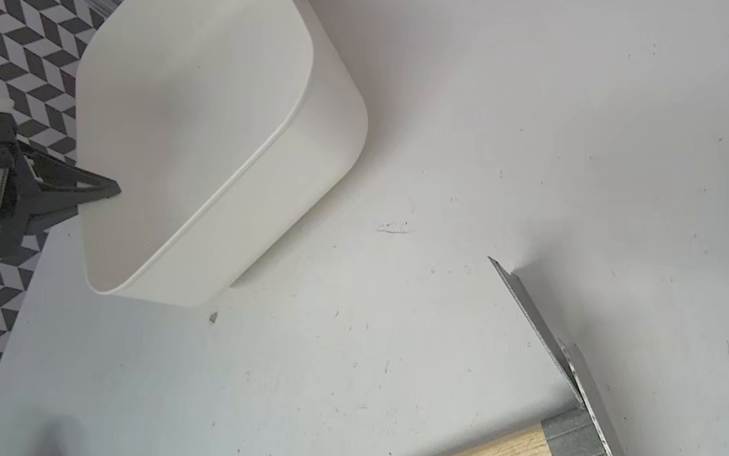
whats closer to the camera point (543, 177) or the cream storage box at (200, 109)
Looks like point (543, 177).
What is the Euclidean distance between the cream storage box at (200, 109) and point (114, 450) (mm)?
Just about 334 millimetres.
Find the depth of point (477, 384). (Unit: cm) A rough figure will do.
Roughly 31 centimetres from the viewpoint.
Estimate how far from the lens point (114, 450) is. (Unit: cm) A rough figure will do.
Estimated at 47 centimetres.
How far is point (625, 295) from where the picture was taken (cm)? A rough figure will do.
28 centimetres or so.
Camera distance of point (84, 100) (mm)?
It's roughly 577 millimetres from the lens.
